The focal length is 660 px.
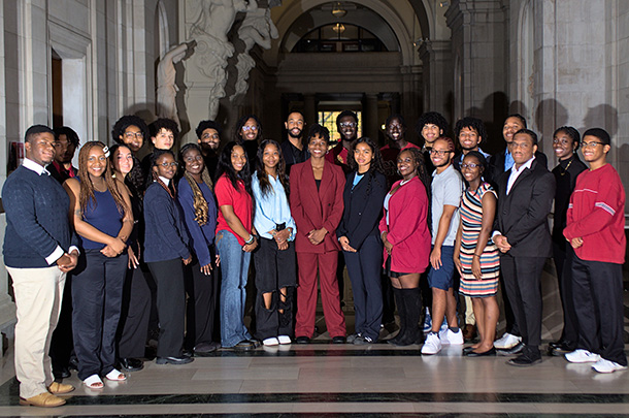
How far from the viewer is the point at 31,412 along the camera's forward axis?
4.40 metres

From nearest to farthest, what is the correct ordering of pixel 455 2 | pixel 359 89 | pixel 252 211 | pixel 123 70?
1. pixel 252 211
2. pixel 123 70
3. pixel 455 2
4. pixel 359 89

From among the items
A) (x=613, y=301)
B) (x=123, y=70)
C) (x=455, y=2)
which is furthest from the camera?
(x=455, y=2)

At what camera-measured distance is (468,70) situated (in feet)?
50.2

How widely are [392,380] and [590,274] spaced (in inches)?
69.1

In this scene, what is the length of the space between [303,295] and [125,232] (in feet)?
6.24

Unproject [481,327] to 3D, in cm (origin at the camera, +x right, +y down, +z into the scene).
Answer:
(141, 100, 561)

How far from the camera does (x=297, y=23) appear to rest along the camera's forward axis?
107 feet

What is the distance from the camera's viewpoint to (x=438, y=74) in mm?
21609

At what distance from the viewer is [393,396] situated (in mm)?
4590

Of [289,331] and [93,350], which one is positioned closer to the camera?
[93,350]

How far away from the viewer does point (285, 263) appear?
6078mm

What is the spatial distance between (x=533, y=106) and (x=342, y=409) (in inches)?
283

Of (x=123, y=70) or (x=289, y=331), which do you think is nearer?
(x=289, y=331)

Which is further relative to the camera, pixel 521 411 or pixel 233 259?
pixel 233 259

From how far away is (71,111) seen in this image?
29.4 feet

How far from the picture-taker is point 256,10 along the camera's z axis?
14102 millimetres

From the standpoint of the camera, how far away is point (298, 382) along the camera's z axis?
4926 millimetres

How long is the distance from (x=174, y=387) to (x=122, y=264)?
0.99 metres

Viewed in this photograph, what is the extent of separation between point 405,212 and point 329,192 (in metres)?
0.76

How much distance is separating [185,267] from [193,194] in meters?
0.63

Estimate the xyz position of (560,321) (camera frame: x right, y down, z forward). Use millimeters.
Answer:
(2514, 1149, 6777)

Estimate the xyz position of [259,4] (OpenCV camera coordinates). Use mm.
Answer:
(-1238, -4581, 14875)
